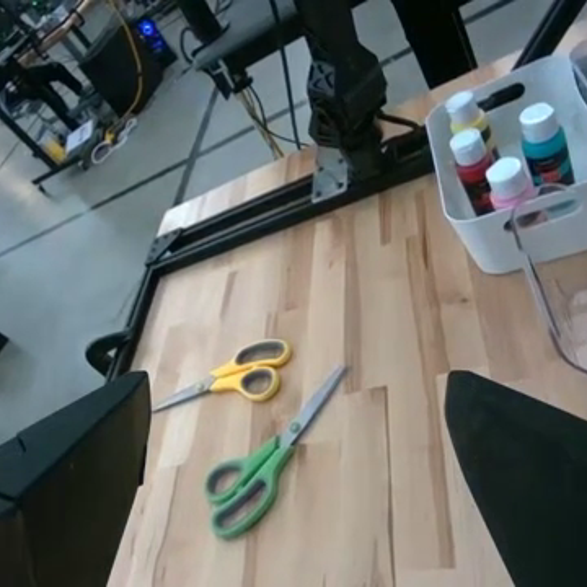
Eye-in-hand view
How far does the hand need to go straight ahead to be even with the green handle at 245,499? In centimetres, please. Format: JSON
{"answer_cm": 29.0}
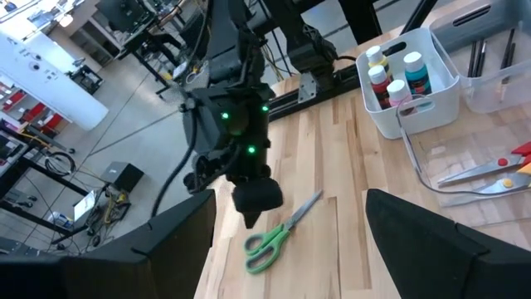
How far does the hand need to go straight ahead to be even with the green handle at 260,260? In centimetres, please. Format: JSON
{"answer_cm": 28.6}
